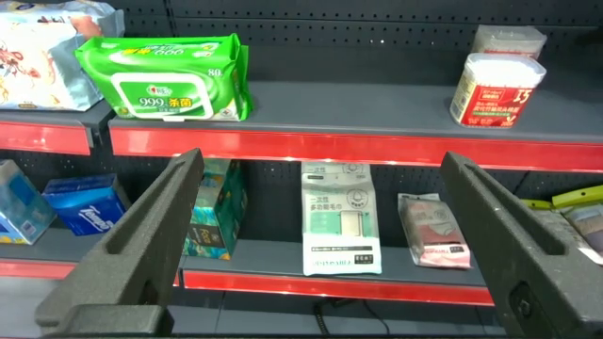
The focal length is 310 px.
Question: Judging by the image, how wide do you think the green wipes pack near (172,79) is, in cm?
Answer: About 10.5 centimetres.

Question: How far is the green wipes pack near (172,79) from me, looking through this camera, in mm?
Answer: The depth is 370 millimetres.

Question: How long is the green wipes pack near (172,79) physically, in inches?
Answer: About 7.3 inches.

